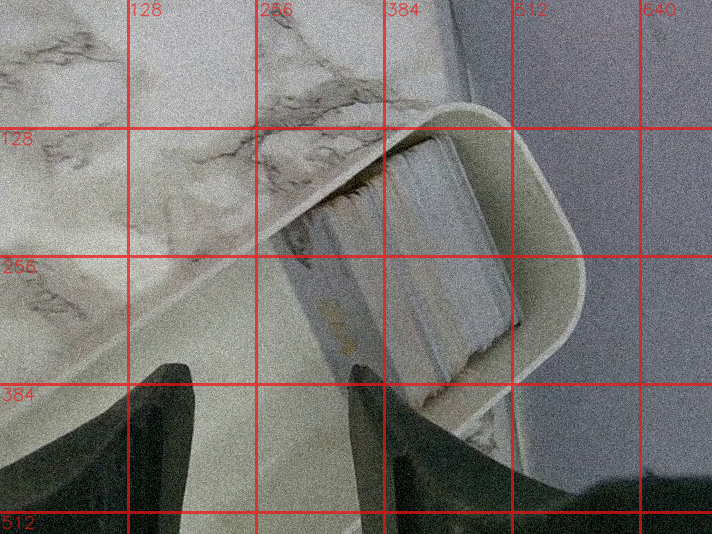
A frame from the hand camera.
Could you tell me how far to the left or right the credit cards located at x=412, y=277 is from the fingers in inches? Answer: 2.1 inches to the right
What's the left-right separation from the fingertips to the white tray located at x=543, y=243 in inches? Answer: 4.1 inches to the right
